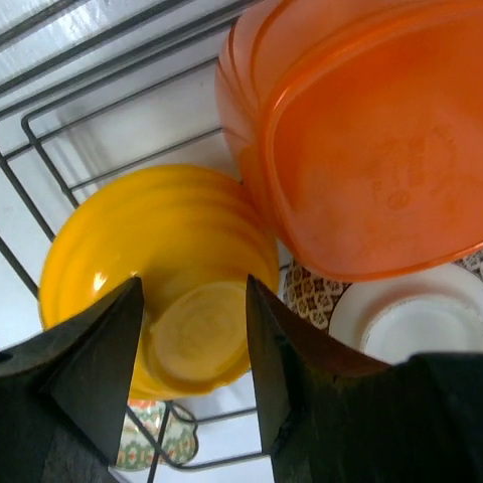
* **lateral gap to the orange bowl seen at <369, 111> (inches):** right by 2
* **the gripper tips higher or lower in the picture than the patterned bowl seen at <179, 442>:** higher
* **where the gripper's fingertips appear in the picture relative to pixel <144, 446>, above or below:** above
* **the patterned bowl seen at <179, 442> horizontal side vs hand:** left
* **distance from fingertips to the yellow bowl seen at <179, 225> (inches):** 1
